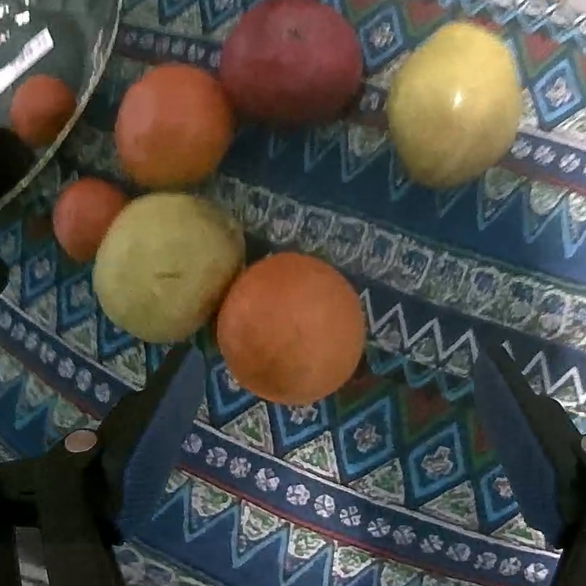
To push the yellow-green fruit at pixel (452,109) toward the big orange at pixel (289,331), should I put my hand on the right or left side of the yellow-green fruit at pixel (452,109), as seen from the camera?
Right.
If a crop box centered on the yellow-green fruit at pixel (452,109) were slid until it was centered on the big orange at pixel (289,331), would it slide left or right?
Left.
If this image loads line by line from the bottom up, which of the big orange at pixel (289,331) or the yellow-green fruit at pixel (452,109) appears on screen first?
The big orange.
